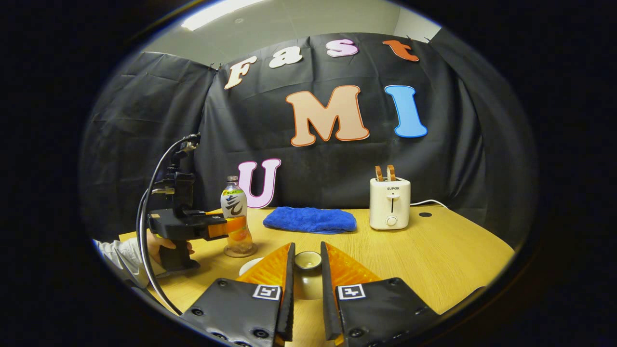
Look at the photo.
### Please report the distance between the lens and the teacup lid at (307,260). Tell me briefly.
11.7 cm, roughly.

### How far away from the viewer does the spot at (184,122) sit? Tell me briefly.
Roughly 86.3 cm from the viewpoint.

### how far away is the spot at (322,142) from the camera in this shot
Answer in a sentence.
The depth is 70.6 cm.

### Depth estimate for the spot at (330,153), please. Tell me briefly.
About 70.0 cm.

### The spot at (302,134) is how far from the camera? Answer in a sentence.
I'd say 72.8 cm.

### Range to the spot at (363,202)? Answer in a sentence.
It's about 68.0 cm away.

### The spot at (363,236) and the spot at (259,251): which of them is farther from the lens? Answer in a sentence.
The spot at (363,236), it's more distant.

### From the teacup lid at (307,260), how far is the spot at (363,202)? Answer in a sentence.
That's roughly 61.9 cm.

